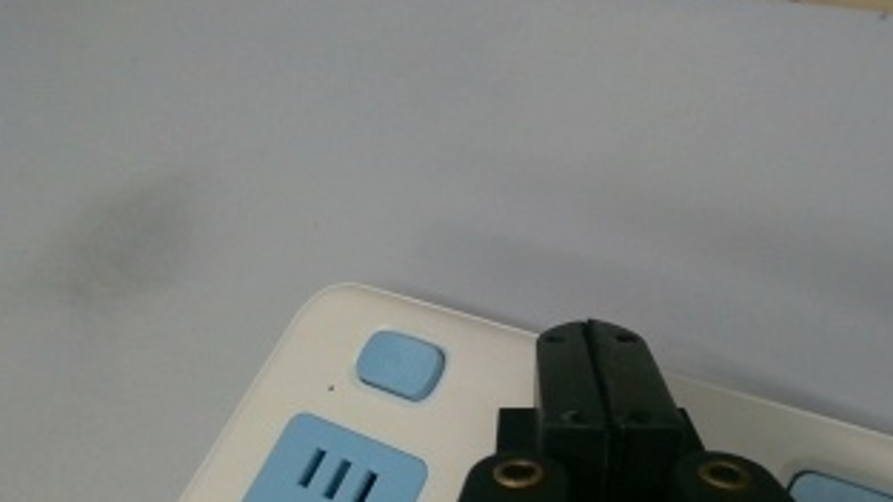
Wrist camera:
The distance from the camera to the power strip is 121 millimetres.
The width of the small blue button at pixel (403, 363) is 12 millimetres.
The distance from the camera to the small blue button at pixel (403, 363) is 126 millimetres.
